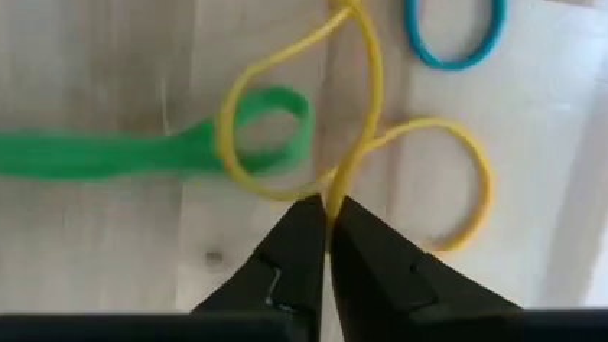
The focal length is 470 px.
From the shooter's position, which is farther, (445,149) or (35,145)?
(445,149)

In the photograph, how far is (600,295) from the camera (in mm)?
158

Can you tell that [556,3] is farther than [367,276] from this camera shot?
Yes

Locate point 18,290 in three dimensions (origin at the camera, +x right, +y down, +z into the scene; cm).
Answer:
(-6.8, 2.8, 11.1)

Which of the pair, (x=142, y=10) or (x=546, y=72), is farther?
(x=546, y=72)

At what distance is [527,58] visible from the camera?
0.413 feet

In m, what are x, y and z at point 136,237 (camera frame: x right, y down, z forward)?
(-0.041, 0.016, 0.114)

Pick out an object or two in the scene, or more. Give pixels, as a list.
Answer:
- green band (106,152)
- yellow band (328,54)

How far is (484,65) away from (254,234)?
74mm

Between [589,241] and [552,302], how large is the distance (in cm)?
2.3

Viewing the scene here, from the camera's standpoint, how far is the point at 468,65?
12.0 centimetres

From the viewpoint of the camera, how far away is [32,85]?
9.8 centimetres

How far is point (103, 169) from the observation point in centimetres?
10.5

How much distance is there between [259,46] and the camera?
0.107 m

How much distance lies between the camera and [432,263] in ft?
0.246

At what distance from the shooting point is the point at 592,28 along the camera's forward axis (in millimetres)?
128

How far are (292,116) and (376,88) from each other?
22mm

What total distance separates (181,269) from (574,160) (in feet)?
0.379
